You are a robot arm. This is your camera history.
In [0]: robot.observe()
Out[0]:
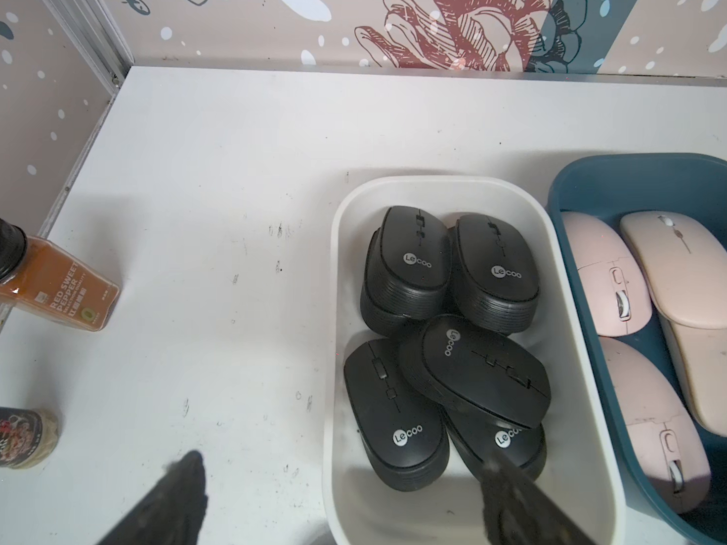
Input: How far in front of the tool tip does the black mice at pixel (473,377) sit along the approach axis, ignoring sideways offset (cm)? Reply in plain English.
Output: 10.0 centimeters.
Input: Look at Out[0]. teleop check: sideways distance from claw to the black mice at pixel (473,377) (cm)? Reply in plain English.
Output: My estimate is 8.5 centimeters to the right.
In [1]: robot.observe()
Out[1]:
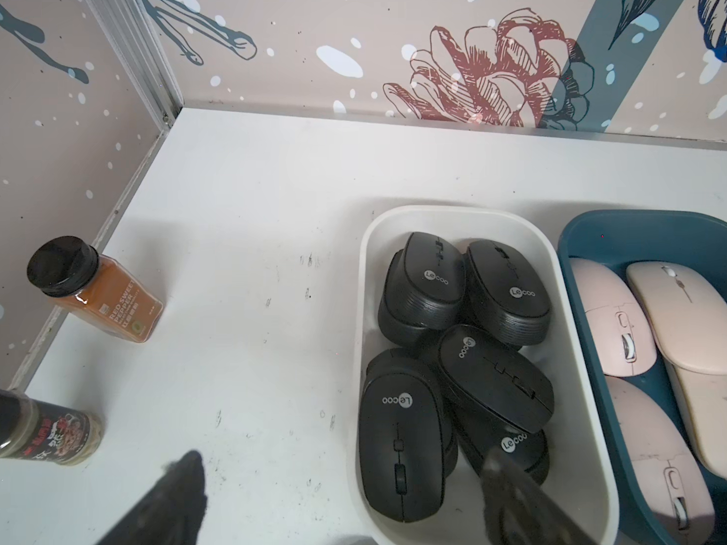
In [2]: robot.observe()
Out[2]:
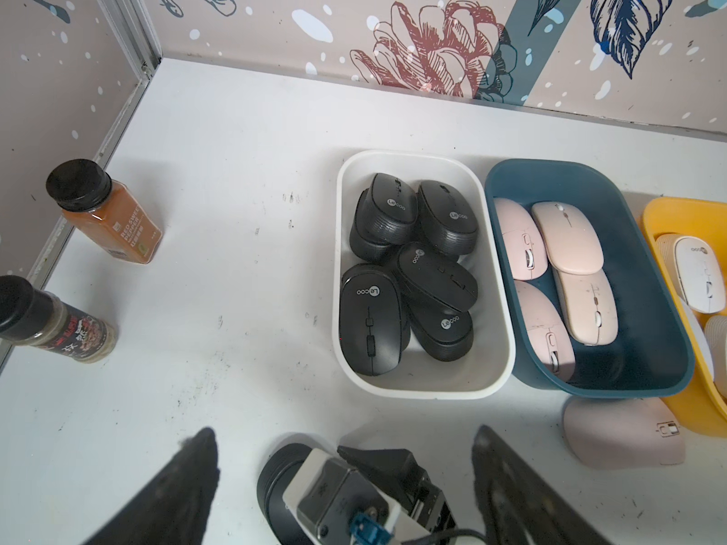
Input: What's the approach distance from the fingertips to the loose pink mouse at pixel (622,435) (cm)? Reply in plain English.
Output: About 12.0 centimeters, forward only.
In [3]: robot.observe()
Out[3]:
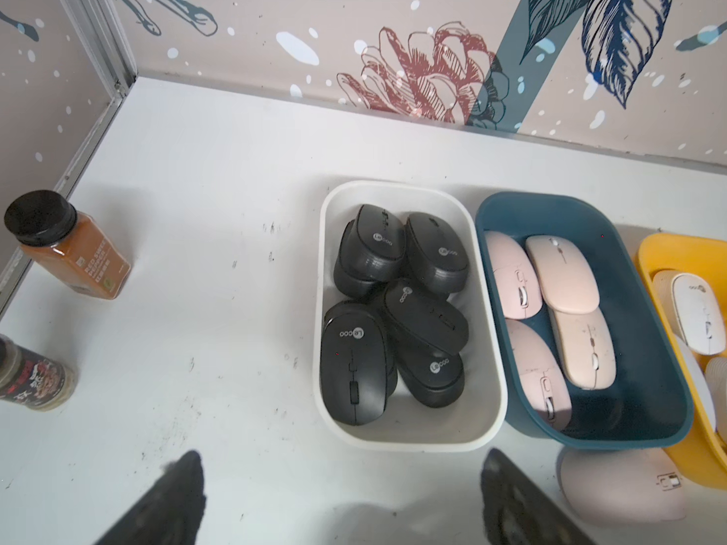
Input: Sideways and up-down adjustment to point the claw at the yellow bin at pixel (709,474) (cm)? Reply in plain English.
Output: Jog 32.2 centimeters to the right and 18.7 centimeters down.
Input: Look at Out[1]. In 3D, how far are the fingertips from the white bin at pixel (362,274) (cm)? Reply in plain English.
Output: Distance is 18.4 centimeters.
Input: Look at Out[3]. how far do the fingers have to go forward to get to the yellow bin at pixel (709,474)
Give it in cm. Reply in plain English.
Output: 12.2 centimeters in the pointing direction.
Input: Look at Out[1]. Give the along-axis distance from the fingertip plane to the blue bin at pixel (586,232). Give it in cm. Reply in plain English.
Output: Something like 22.4 centimeters.
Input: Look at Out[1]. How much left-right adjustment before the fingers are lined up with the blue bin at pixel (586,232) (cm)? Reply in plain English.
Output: Probably 22.4 centimeters to the right.
